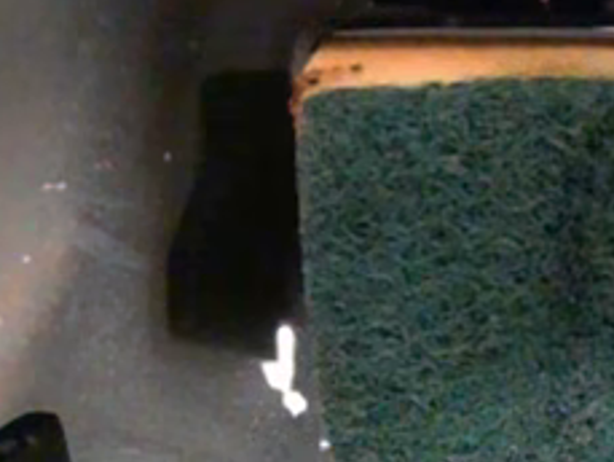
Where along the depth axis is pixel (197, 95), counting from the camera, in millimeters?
110

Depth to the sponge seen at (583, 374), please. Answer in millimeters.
81

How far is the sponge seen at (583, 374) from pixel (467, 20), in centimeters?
4.4

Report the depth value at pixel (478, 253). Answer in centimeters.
7.7

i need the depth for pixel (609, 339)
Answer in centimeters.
7.8

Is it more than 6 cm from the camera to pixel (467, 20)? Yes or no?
yes

